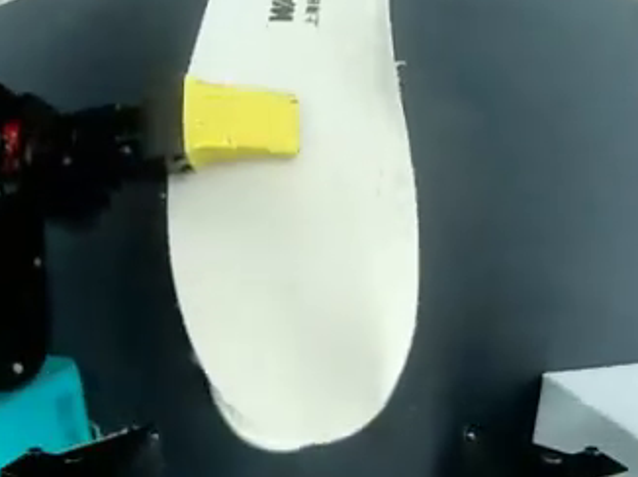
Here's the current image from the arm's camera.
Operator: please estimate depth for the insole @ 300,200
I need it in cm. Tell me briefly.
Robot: The camera depth at the insole @ 300,200 is 13.4 cm.
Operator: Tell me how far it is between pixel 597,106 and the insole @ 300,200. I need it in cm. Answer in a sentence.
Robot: The Euclidean distance from pixel 597,106 to the insole @ 300,200 measures 30.4 cm.
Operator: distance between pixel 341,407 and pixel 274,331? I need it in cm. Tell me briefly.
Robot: Between pixel 341,407 and pixel 274,331, the distance is 3.4 cm.
